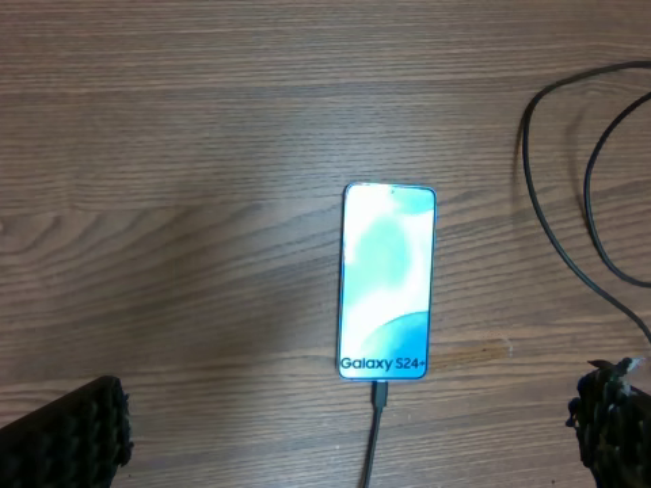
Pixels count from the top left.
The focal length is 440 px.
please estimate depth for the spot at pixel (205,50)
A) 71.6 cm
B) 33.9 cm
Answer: B
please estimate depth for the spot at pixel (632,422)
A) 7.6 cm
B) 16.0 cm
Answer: A
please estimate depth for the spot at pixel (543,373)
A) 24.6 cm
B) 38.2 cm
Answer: B
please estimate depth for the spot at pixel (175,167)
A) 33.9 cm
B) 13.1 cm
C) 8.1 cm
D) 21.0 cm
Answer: A
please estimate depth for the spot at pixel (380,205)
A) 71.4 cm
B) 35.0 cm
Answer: B
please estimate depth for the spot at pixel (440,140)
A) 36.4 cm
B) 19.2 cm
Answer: A
